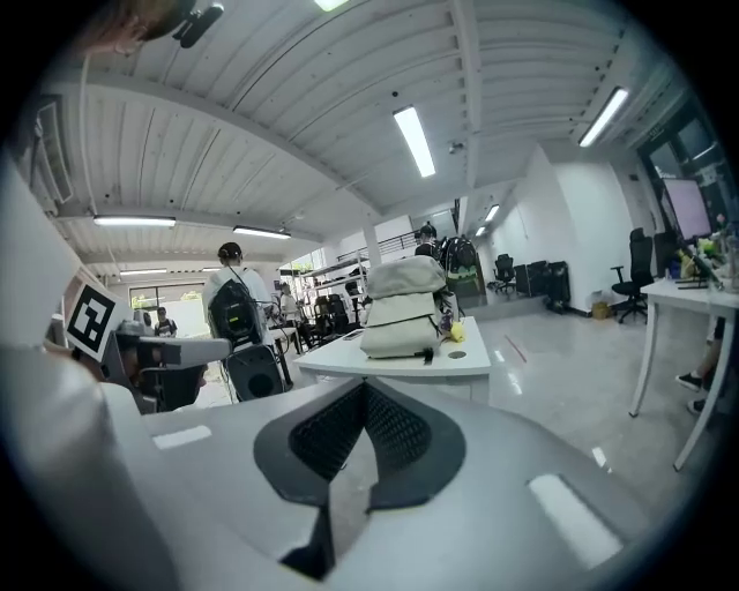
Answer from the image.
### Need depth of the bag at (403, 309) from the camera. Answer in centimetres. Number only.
58.7

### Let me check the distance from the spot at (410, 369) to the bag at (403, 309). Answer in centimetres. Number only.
20.1

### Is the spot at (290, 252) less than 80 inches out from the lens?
No

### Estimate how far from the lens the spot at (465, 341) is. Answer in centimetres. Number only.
58.3

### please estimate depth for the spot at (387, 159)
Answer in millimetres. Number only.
2200

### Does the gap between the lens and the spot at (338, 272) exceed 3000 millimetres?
Yes

